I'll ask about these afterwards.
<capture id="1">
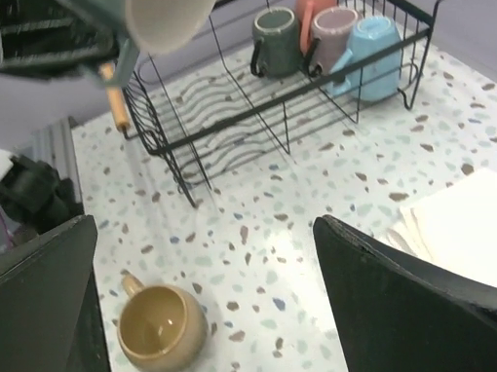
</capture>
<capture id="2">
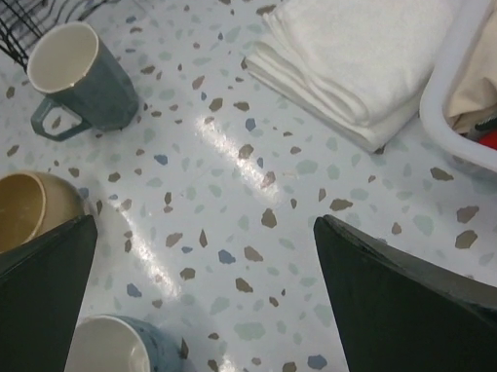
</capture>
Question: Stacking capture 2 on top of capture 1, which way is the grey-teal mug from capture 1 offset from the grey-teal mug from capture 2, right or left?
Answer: Right.

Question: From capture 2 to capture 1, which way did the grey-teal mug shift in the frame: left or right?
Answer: Right.

